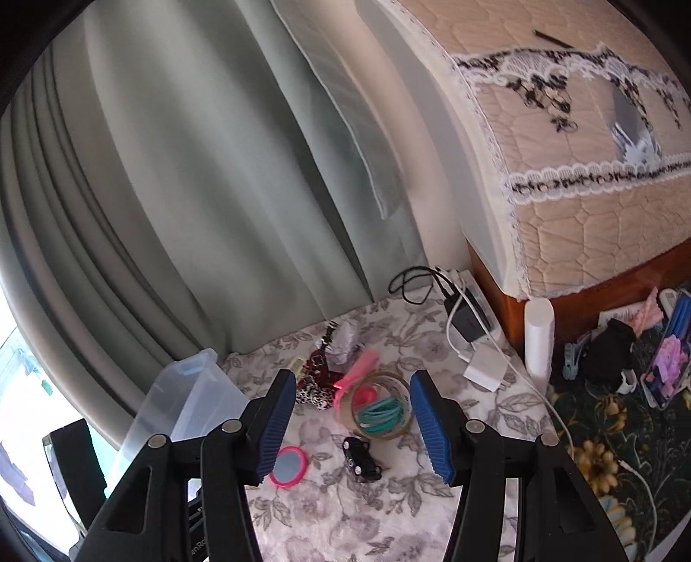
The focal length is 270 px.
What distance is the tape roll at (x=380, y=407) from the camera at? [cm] Its depth is about 33.1 centimetres.
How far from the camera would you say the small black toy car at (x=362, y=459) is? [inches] Its depth is about 11.4 inches.
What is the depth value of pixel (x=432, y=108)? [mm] Roughly 251 millimetres.
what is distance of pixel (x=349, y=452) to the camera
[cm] Its depth is about 29.7 centimetres.
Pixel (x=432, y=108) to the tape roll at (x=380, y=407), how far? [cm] Estimated: 38.9 centimetres.
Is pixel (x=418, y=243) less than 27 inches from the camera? Yes.
